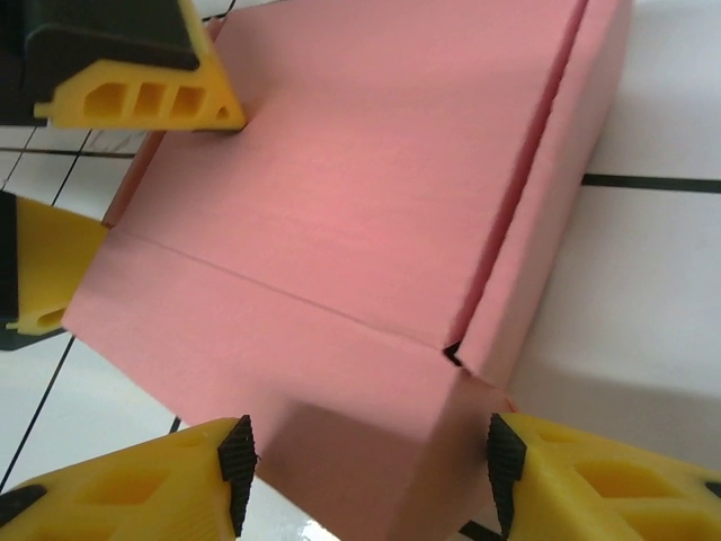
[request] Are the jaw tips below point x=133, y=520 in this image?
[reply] No.
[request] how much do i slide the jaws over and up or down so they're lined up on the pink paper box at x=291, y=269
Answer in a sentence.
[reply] The move is 2.0 cm to the left and 2.4 cm up.
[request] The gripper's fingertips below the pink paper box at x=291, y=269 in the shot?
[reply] Yes.
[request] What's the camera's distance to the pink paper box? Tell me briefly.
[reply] Close to 11.2 cm.
